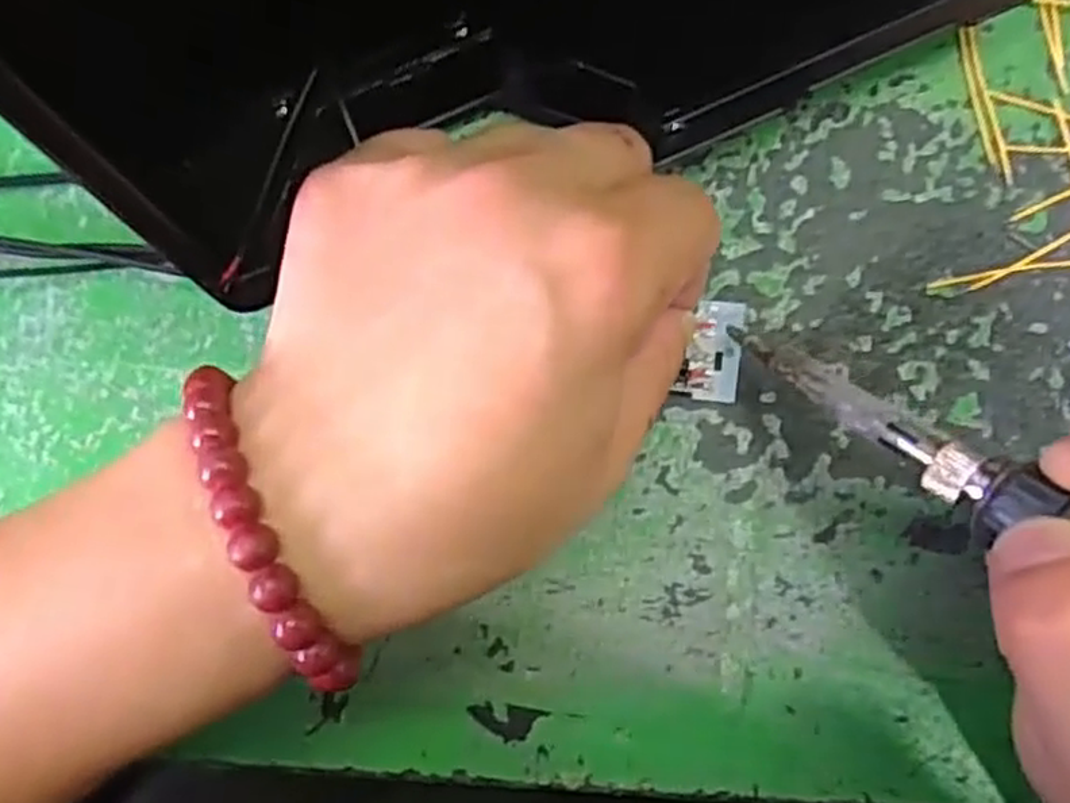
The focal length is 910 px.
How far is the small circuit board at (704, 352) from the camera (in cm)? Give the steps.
Edge pixels: (715, 301), (702, 401)
Actual size ~ 2.5 cm
Apparent size = sqrt((715 - 702)**2 + (401 - 301)**2) = 101 px
Distance from the camera = focal length * actual size / apparent size = 910 * 2.5 / 101 = 22.5 cm
